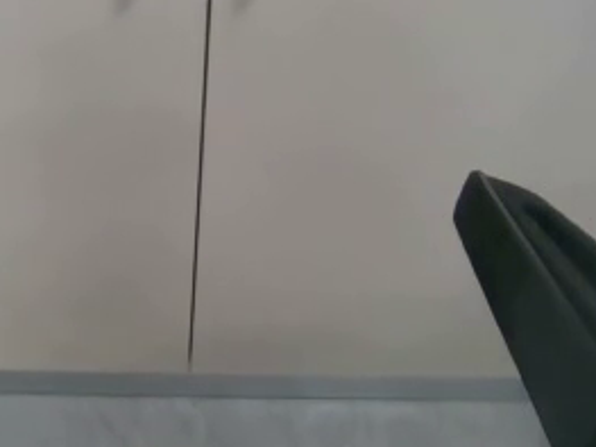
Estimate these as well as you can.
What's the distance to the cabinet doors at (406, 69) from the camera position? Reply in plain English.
The distance from the camera to the cabinet doors at (406, 69) is 57.7 cm.
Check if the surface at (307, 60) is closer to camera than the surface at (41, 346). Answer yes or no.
yes
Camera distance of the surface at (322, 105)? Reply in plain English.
From the viewpoint of this photo, the surface at (322, 105) is 58.7 cm away.
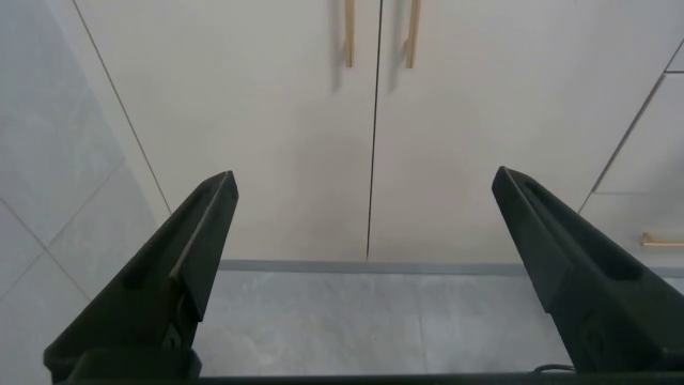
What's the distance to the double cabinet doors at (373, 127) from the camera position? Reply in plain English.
The distance from the camera to the double cabinet doors at (373, 127) is 56.1 cm.
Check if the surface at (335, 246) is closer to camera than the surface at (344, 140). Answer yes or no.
no
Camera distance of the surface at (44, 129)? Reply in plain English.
From the viewpoint of this photo, the surface at (44, 129) is 45.4 cm away.
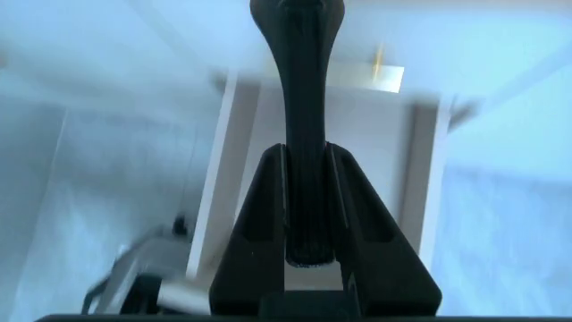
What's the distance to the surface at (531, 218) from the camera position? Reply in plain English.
The distance from the camera to the surface at (531, 218) is 84.5 cm.
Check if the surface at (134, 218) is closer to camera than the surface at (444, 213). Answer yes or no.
no
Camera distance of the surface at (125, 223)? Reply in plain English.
From the viewpoint of this photo, the surface at (125, 223) is 109.2 cm away.
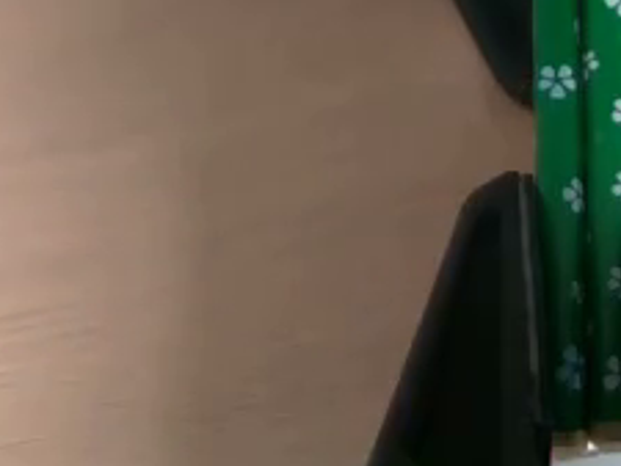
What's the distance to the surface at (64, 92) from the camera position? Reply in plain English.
The distance from the camera to the surface at (64, 92) is 21.4 cm.
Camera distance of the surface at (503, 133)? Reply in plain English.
From the viewpoint of this photo, the surface at (503, 133) is 18.1 cm away.
